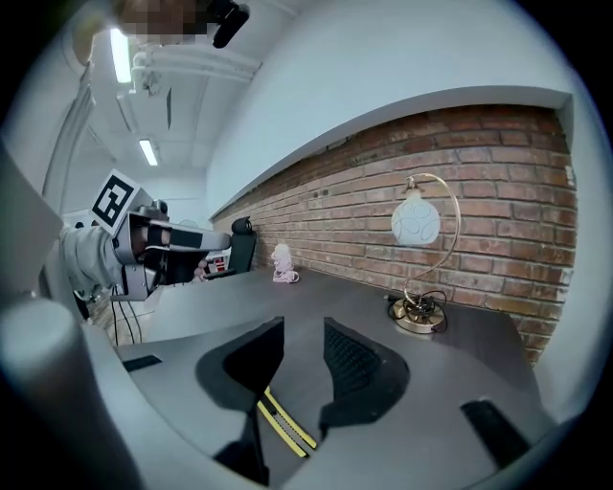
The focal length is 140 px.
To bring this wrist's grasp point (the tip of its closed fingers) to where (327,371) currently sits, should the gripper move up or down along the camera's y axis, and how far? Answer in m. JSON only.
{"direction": "down", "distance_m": 0.185}

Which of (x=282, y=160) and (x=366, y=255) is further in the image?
(x=282, y=160)

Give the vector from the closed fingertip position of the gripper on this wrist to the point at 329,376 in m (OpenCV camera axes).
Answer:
(0.054, 0.187, 0.106)

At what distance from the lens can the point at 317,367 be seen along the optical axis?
9.33 inches

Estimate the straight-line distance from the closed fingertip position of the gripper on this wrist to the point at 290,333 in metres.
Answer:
0.292

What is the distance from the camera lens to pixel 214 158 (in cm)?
248.9

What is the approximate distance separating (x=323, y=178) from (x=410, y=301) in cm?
69.0

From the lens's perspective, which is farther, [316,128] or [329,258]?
[329,258]

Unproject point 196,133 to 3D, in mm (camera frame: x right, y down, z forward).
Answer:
(-2201, -2349, 2106)

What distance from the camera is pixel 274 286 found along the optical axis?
65.0 centimetres

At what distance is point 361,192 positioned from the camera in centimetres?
58.9

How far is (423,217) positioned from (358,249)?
14.26 inches

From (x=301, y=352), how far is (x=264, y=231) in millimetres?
1164

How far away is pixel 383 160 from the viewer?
19.24 inches

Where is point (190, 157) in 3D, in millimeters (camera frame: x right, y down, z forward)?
(-3040, -2411, 2908)

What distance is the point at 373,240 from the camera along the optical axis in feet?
1.903

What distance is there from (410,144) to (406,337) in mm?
633

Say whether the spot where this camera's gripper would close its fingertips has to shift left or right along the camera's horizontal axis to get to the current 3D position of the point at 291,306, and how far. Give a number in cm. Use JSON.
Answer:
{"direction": "left", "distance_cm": 3.4}

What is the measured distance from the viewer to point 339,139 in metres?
0.560

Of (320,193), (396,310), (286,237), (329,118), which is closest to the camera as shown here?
(396,310)

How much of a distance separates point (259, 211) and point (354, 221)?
1.021 metres

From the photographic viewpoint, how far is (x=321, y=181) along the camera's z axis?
747 mm

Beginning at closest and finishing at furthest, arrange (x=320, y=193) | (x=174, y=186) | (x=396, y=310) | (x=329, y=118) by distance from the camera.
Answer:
(x=396, y=310)
(x=329, y=118)
(x=320, y=193)
(x=174, y=186)

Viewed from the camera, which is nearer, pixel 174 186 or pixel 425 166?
pixel 425 166

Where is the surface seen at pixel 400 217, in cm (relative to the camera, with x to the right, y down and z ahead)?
(24.9, -7.6, 32.6)

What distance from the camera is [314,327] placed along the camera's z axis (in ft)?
1.184

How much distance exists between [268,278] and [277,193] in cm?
66.7
